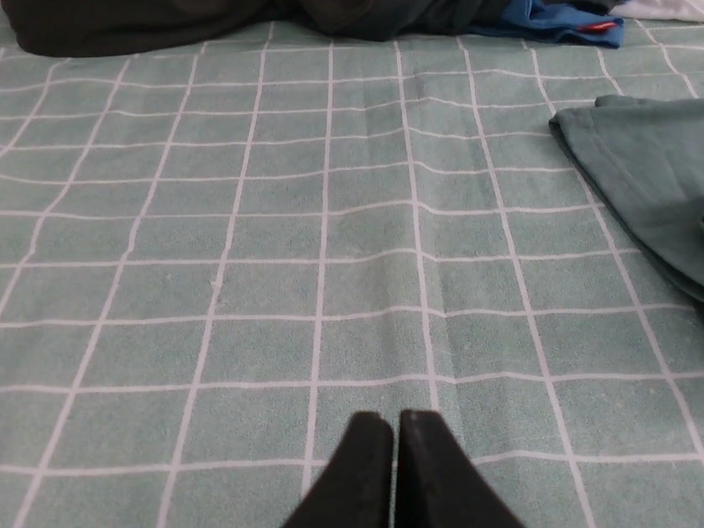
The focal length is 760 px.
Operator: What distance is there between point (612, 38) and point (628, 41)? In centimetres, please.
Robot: 1.9 centimetres
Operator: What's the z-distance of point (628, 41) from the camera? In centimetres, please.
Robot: 56.0 centimetres
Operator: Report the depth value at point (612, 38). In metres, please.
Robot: 0.549 metres
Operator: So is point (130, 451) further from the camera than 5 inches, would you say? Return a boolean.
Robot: true
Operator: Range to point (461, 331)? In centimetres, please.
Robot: 32.3 centimetres
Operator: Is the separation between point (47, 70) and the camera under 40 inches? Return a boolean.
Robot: true
